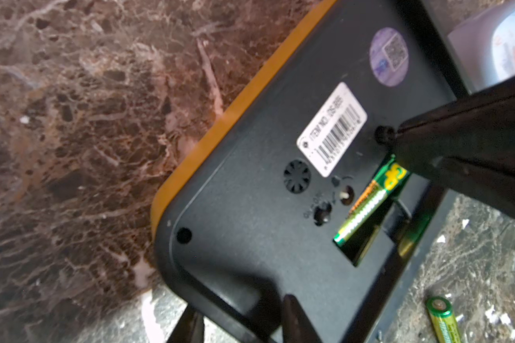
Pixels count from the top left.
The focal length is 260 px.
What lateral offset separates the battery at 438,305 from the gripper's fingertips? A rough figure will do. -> 0.13 m right.
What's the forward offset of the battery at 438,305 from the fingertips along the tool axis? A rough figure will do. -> Approx. 0.05 m.
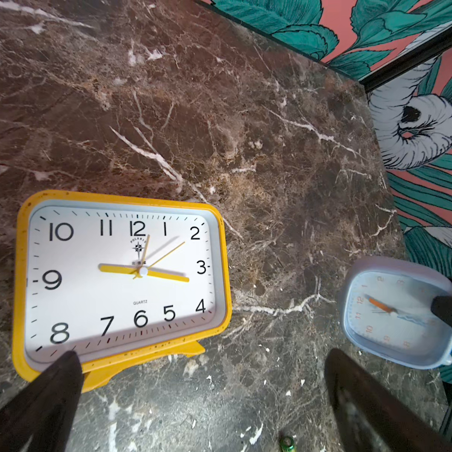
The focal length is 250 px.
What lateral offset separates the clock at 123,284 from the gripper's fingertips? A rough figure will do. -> 0.05 m left.
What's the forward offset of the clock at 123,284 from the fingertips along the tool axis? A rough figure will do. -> Approx. 0.07 m.
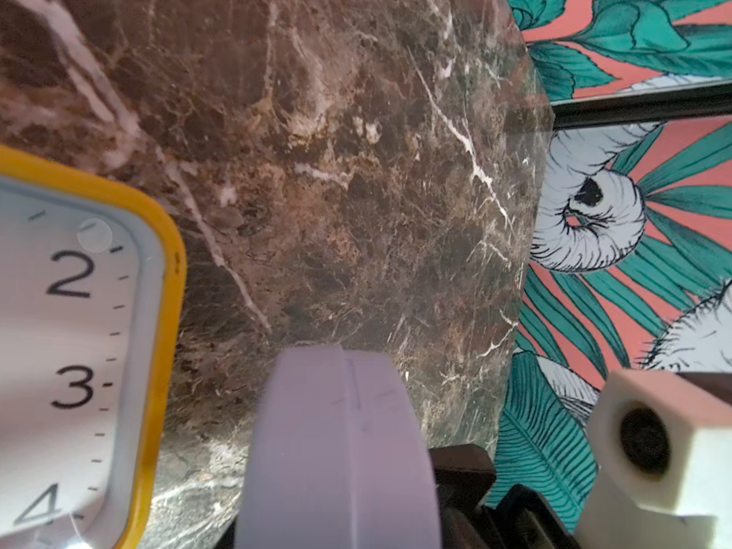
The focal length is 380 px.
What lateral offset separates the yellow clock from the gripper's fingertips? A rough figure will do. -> 0.08 m left.
